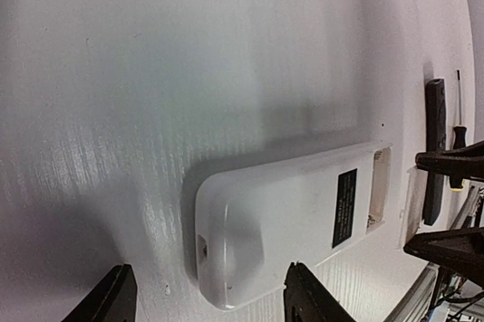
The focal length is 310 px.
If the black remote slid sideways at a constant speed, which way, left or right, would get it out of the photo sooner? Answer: Right.
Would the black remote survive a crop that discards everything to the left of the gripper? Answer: Yes.
